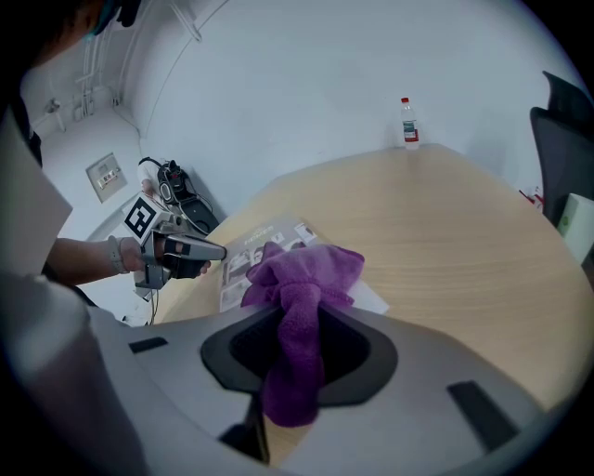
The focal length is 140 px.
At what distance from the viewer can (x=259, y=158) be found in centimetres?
94.5

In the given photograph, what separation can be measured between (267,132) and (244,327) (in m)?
1.04

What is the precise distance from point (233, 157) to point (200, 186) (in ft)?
2.44

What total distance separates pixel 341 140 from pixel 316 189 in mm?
470

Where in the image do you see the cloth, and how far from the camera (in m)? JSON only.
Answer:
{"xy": [302, 301], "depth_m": 0.089}

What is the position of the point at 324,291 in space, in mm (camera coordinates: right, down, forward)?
(18, 46, 104)

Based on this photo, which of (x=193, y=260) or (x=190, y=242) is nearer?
(x=190, y=242)

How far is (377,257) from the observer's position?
0.18m

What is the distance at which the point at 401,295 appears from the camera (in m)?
0.12

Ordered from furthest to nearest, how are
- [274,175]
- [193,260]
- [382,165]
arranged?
[274,175], [382,165], [193,260]

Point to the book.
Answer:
[261,242]

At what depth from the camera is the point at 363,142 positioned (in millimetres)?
661

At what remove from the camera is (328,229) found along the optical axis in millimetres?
268

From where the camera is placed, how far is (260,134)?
2.676ft

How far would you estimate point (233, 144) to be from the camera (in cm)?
92.3

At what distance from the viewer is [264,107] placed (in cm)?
68.0

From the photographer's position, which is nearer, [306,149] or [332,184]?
[332,184]

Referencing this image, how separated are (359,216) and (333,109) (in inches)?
28.12

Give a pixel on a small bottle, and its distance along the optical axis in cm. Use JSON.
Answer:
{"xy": [406, 123], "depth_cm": 42.7}

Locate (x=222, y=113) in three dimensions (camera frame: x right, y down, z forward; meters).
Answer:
(-0.586, -0.886, 0.765)
